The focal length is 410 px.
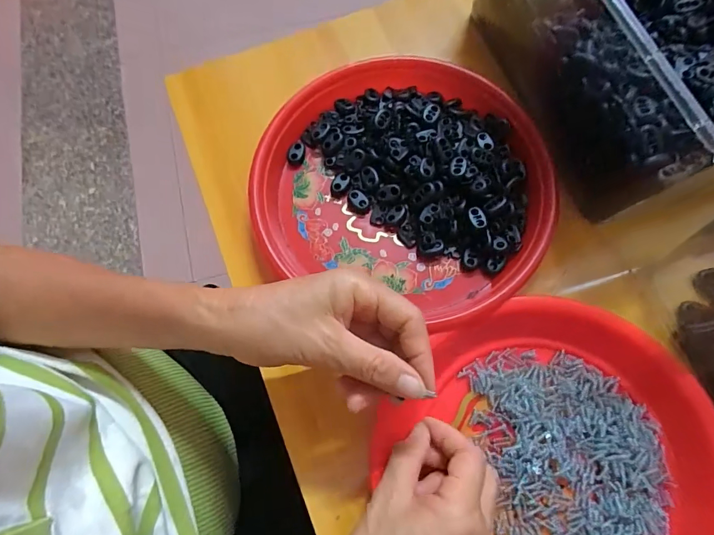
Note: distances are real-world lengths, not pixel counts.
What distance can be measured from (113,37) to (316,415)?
3.896 ft

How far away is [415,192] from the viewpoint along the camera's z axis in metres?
0.337

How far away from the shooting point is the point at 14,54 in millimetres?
1398

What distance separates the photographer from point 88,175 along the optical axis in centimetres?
93.3

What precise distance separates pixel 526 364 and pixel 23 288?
353 mm

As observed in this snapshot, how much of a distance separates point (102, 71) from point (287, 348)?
107.9 cm

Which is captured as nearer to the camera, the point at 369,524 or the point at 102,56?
the point at 369,524

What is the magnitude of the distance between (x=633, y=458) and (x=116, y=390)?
1.201 feet

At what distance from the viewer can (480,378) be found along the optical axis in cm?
30.7

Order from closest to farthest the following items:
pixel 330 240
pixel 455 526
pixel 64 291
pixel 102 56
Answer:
pixel 455 526
pixel 64 291
pixel 330 240
pixel 102 56

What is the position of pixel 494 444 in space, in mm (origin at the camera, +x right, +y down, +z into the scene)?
(97, 125, 292)

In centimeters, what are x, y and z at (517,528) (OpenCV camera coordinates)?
(10.8, 17.5, 27.8)

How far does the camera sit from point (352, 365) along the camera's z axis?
0.228 metres

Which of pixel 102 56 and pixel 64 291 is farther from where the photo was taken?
pixel 102 56

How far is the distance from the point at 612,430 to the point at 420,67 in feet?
1.089

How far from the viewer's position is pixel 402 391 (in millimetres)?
231

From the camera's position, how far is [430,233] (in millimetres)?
333

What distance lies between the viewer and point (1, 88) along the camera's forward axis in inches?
57.48

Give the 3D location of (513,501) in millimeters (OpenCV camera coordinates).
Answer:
(106, 159, 282)

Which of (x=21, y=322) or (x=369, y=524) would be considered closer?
(x=369, y=524)

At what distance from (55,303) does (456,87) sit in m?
0.359

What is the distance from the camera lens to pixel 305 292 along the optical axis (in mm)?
235

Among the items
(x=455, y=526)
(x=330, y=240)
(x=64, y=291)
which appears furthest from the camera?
(x=330, y=240)
